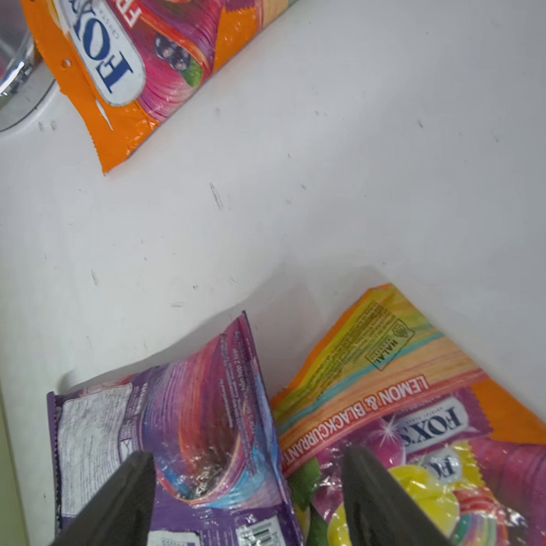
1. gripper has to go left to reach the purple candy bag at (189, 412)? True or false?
true
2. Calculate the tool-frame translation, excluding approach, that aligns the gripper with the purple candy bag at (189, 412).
Move the gripper 0.9 inches left and 0.9 inches down.
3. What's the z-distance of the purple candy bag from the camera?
5.5 inches, roughly.
